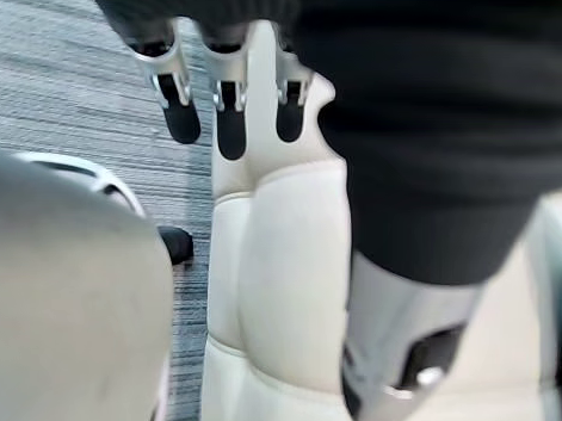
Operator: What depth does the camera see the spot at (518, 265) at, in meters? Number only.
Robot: 0.352
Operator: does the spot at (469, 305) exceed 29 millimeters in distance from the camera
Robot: Yes.
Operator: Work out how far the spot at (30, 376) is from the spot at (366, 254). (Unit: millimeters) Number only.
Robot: 132
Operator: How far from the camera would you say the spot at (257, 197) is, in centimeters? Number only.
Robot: 39.7
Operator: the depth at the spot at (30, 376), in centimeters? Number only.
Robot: 12.6
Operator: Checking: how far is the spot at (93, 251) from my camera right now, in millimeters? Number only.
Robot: 152
